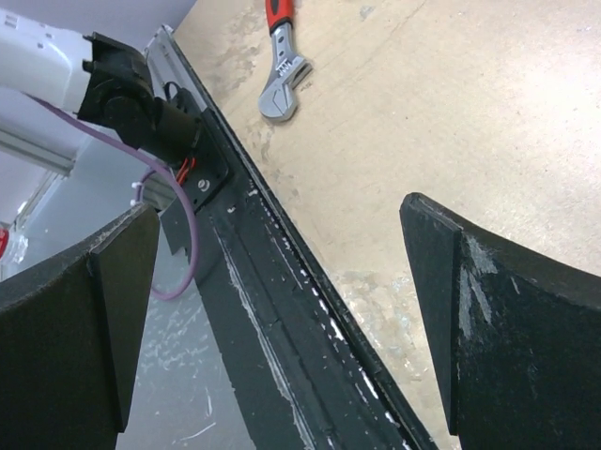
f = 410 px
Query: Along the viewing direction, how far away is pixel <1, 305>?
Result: 2.6 in or so.
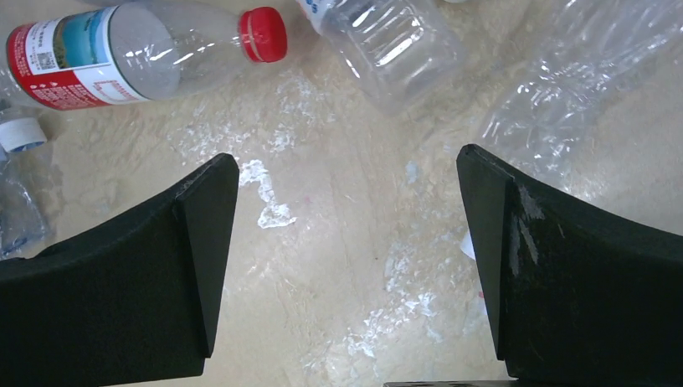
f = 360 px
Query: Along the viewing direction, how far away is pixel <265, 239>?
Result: 11.3 in or so.
